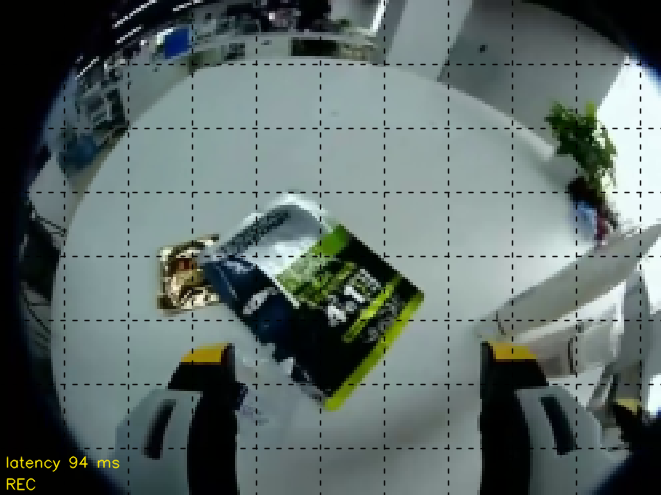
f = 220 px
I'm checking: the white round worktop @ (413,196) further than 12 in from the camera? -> Nope.
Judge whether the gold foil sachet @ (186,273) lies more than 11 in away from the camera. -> Nope.
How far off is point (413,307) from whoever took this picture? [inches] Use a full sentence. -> The z-distance from the camera to point (413,307) is 6.7 in.
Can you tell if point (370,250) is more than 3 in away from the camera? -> Yep.
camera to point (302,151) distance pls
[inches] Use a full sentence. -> Point (302,151) appears at a camera distance of 9.3 in.
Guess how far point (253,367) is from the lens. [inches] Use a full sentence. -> Relative to the camera, point (253,367) sits at a depth of 4.9 in.
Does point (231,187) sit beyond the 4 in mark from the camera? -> Yep.
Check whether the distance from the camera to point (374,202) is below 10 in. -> Yep.
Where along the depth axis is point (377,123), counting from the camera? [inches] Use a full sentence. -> The distance from the camera to point (377,123) is 12.2 in.
